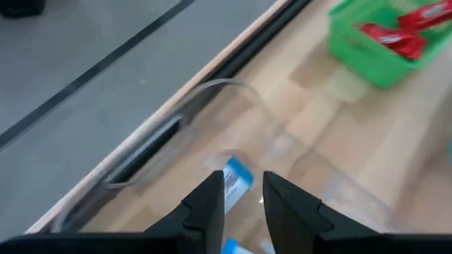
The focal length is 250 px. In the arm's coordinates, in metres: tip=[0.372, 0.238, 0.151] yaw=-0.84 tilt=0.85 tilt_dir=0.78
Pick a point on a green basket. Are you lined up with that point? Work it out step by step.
Green basket: at (367, 57)
Where the gripper would land if it went straight down: (242, 230)
Gap right in the picture: about 0.149 m
Gap up in the picture: about 0.177 m
Picture right, in the arm's axes = (cos(yaw), sin(yaw)) = (cos(-0.84), sin(-0.84)) = (0.667, -0.745)
Picture up, in the arm's axes = (-sin(yaw), cos(yaw)) = (0.745, 0.667)
Move = gap right * picture right + gap up * picture up = 0.149 * (0.667, -0.745) + 0.177 * (0.745, 0.667) = (0.231, 0.007) m
Target = tip + move = (0.372, 0.238) + (0.231, 0.007) = (0.603, 0.245) m
Distance to move = sqrt(0.231^2 + 0.007^2) = 0.231 m
Lined up (within 0.02 m)? 0.231 >= 0.02, so no
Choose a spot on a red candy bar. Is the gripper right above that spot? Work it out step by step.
Red candy bar: at (428, 16)
Where the gripper would land if it went straight down: (242, 230)
Gap right in the picture: about 0.234 m
Gap up in the picture: about 0.233 m
Picture right, in the arm's axes = (cos(yaw), sin(yaw)) = (cos(-0.84), sin(-0.84)) = (0.667, -0.745)
Picture up, in the arm's axes = (-sin(yaw), cos(yaw)) = (0.745, 0.667)
Move = gap right * picture right + gap up * picture up = 0.234 * (0.667, -0.745) + 0.233 * (0.745, 0.667) = (0.330, -0.019) m
Target = tip + move = (0.372, 0.238) + (0.330, -0.019) = (0.702, 0.219) m
Distance to move = sqrt(0.330^2 + (-0.019)^2) = 0.331 m
Lined up (within 0.02 m)? 0.331 >= 0.02, so no
